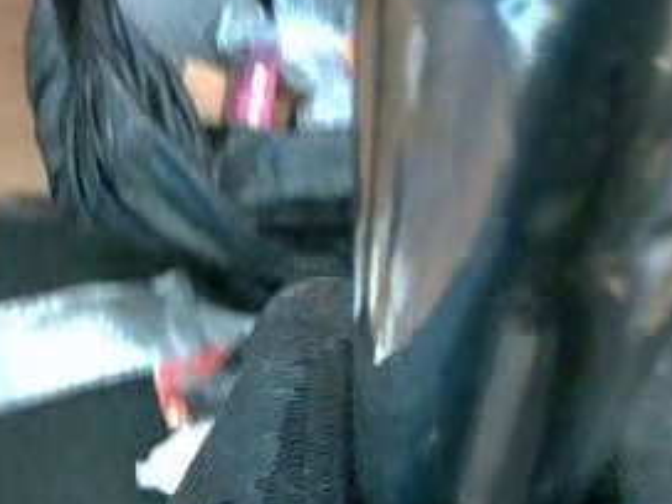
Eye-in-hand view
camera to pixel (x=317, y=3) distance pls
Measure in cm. 80.9 centimeters
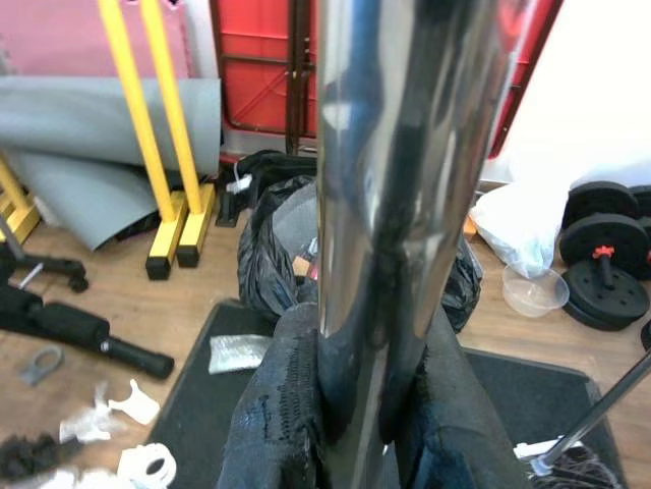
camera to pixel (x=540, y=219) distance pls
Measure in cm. 106.6 centimeters
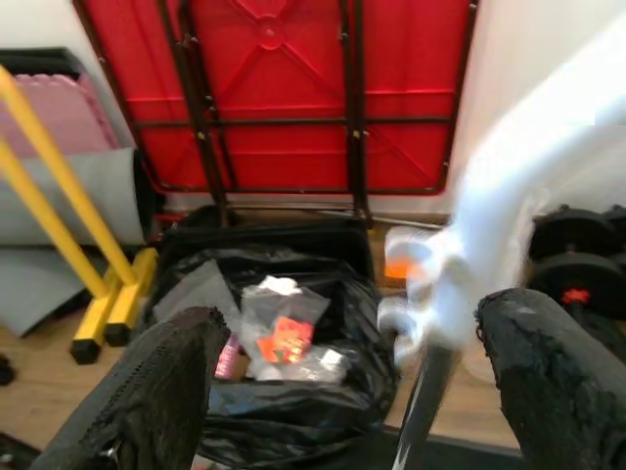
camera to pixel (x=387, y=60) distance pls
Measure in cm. 83.2 centimeters
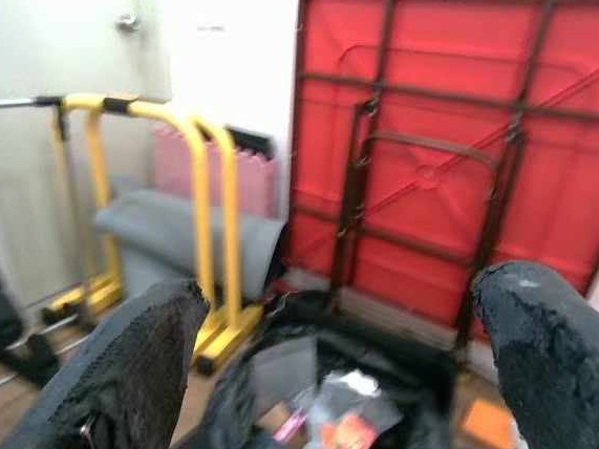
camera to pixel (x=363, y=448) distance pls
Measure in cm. 87.8 centimeters
